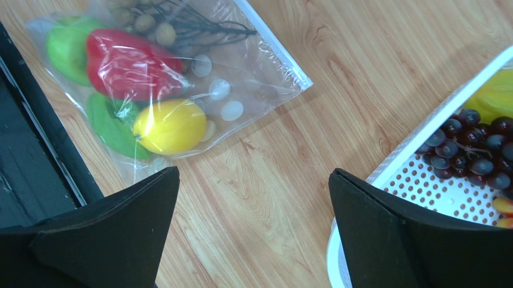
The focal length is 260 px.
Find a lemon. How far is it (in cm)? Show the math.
Position in the image: (170, 124)
Opposite edges: (133, 133), (206, 121)
Apparent span = sqrt((206 - 133)**2 + (133 - 121)**2) = 74 px
Real span ~ 8.1 cm
Distance from the camera = focal length * real span / apparent span = 260 * 8.1 / 74 = 28.5 cm
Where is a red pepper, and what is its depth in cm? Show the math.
Position in the image: (134, 69)
Opposite edges: (87, 64), (181, 64)
Apparent span = 181 - 87 = 94 px
Real span ~ 9.9 cm
Distance from the camera = focal length * real span / apparent span = 260 * 9.9 / 94 = 27.4 cm
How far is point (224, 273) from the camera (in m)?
0.344
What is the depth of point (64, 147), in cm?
36.4
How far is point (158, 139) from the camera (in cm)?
28.2
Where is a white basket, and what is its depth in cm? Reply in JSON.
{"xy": [403, 176], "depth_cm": 33.4}
